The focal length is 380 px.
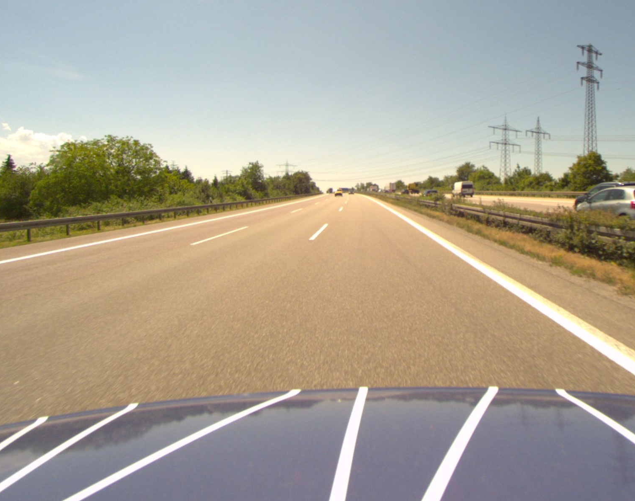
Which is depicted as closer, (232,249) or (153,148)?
(232,249)

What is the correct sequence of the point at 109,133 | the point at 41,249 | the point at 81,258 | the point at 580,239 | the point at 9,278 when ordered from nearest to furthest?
the point at 580,239, the point at 9,278, the point at 81,258, the point at 41,249, the point at 109,133

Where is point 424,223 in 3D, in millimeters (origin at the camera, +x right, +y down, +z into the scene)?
(4929, -1207, 16790)

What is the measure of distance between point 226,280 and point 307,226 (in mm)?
10653

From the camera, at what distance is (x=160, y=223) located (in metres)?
24.6

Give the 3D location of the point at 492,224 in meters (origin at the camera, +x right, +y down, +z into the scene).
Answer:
(6.54, -0.94, 13.51)

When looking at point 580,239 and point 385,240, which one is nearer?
point 580,239

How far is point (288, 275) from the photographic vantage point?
8005mm

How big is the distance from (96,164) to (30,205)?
602 inches

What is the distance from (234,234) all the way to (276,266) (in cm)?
781

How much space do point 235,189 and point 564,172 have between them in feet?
144

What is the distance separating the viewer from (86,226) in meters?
22.1

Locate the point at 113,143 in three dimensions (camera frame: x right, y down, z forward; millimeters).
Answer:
(-28370, -15422, 56887)

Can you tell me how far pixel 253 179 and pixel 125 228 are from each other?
51.7 m

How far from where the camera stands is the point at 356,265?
857cm

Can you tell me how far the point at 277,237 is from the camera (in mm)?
14798

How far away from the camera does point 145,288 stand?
771 cm

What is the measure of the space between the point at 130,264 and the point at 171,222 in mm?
15713

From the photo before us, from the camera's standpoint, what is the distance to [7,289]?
8364 mm

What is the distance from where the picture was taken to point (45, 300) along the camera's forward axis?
732 centimetres

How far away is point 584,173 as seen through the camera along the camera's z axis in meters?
41.2

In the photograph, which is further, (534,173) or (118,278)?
(534,173)

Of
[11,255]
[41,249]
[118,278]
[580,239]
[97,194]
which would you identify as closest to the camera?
[580,239]
